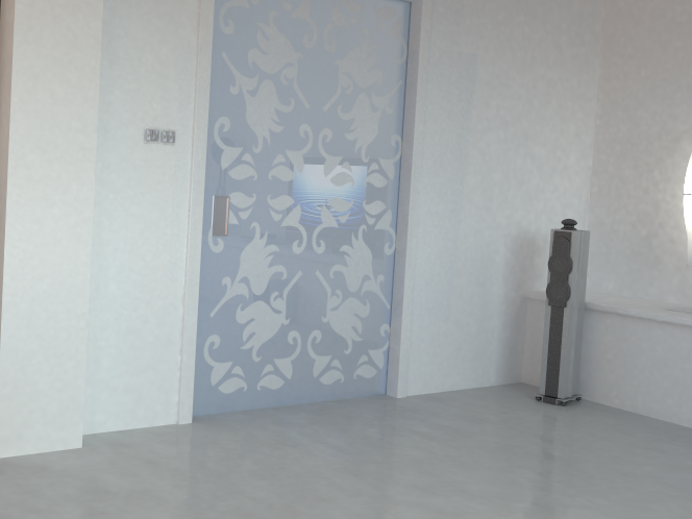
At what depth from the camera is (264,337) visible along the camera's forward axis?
529 cm

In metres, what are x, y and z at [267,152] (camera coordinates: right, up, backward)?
(-0.44, 0.60, -5.18)

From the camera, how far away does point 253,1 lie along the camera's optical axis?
5026 mm

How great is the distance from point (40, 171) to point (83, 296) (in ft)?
2.02

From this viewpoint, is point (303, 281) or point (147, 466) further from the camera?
point (303, 281)

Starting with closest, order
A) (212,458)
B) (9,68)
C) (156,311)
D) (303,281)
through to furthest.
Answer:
(9,68) → (212,458) → (156,311) → (303,281)

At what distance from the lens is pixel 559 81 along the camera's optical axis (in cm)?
649

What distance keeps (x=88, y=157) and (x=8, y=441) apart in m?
1.33

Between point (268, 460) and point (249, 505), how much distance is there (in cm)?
63

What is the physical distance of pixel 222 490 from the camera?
391cm

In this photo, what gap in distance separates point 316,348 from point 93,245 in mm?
1585

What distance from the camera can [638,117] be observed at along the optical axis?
21.3 ft

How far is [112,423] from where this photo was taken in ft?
15.3

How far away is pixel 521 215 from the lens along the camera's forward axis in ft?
21.0

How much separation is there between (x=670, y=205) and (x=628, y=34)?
1.27 metres

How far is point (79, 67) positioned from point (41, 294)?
1.05 m

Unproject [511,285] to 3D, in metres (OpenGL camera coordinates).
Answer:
(1.14, -0.17, -6.39)

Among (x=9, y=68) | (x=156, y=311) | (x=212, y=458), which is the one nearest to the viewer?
(x=9, y=68)

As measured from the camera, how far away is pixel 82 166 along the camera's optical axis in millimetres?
4235

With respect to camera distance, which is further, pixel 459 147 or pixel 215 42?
pixel 459 147

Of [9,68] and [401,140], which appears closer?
[9,68]

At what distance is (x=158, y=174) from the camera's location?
4.69m

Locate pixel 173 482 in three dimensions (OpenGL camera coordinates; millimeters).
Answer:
(-737, -949, -3974)
